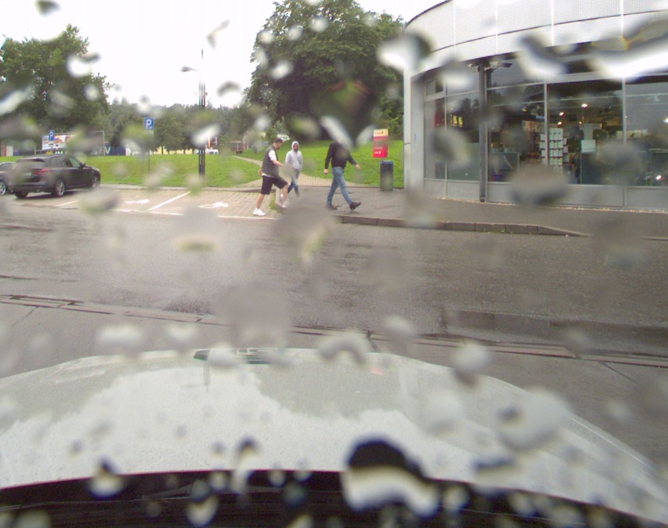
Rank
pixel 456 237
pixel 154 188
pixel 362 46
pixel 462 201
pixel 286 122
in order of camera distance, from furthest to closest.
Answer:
pixel 286 122
pixel 362 46
pixel 154 188
pixel 462 201
pixel 456 237

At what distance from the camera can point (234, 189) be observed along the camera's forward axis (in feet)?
64.7

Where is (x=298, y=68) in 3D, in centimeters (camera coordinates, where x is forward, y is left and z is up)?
(4728, 322, 1759)

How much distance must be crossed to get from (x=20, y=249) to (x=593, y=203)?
39.5 ft

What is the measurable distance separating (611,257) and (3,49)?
57293 mm

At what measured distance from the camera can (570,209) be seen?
12954 mm

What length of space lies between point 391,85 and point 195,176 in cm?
2242

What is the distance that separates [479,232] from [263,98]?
38.0 m

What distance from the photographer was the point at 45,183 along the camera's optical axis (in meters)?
18.0

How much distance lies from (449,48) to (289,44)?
3085 cm

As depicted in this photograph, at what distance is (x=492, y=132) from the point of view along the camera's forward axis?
47.9 ft

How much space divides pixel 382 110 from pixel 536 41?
2985cm

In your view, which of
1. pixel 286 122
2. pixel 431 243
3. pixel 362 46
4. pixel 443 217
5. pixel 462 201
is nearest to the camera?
pixel 431 243

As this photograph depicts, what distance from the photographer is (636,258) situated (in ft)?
27.7

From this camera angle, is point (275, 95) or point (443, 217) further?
point (275, 95)

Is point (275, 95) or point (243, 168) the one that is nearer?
point (243, 168)

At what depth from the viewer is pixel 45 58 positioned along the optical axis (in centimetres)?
4929

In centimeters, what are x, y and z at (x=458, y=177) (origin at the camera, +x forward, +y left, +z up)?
(1556, -335, 242)

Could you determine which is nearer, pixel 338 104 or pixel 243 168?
pixel 243 168

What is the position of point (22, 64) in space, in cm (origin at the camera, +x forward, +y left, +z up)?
(4411, 2965, 1820)

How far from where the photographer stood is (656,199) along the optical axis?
1287 cm

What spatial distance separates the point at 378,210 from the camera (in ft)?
40.8

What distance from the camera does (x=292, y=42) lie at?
42315 mm
